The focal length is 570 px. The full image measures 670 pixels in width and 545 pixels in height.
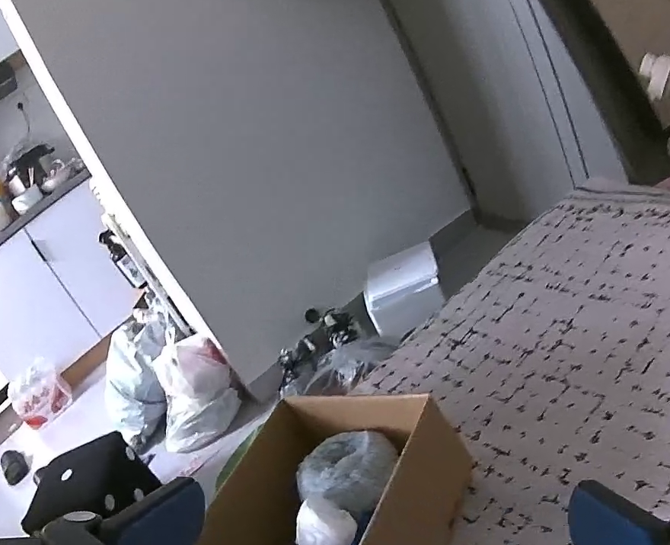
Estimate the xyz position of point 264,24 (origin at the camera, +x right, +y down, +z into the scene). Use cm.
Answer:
(-19.3, -65.5, 139.7)

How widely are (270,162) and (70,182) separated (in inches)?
51.43

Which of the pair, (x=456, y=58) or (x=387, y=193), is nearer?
(x=456, y=58)

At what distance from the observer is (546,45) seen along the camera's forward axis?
1209 mm

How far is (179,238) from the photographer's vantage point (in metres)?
1.39

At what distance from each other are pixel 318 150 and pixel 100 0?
71.5 centimetres

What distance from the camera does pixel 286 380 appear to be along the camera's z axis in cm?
139.8

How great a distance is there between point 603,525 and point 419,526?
11.05 inches

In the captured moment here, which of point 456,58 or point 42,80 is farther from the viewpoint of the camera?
point 456,58

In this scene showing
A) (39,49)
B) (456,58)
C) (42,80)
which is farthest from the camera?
(456,58)

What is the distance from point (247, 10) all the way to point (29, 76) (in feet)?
5.74

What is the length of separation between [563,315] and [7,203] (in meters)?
2.49

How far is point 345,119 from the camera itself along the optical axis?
1558 millimetres

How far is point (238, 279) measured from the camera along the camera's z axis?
148.2cm

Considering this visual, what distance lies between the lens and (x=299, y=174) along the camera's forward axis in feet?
4.98

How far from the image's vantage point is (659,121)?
2.364 feet

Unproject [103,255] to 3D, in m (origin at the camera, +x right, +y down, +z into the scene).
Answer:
(-1.035, -0.096, 2.402)

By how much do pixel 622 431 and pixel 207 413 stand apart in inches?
49.31

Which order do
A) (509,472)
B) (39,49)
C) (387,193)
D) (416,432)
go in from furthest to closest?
(387,193), (39,49), (509,472), (416,432)

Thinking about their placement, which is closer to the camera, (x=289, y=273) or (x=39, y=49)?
(x=39, y=49)

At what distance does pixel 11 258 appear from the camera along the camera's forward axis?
221.1cm

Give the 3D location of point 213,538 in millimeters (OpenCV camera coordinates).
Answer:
(-97, 200, 397)

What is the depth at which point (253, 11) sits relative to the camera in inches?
54.14
